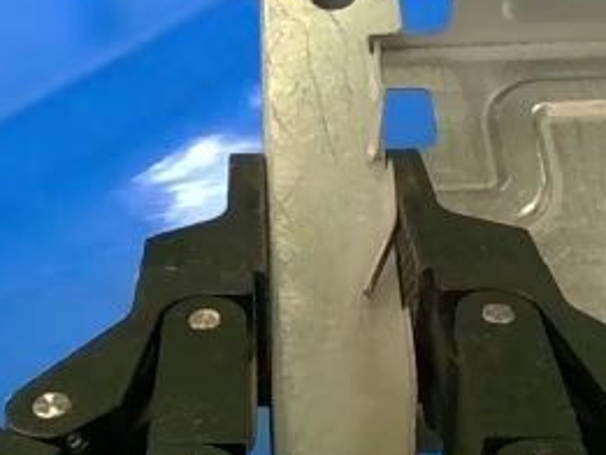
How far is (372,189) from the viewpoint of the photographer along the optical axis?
0.506 ft

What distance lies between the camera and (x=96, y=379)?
0.11 metres

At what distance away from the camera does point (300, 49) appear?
16.9cm

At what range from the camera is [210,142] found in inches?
11.32

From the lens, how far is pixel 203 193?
10.82 inches

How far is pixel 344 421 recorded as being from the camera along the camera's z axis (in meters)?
0.13

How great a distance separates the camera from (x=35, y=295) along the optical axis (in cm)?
25.1
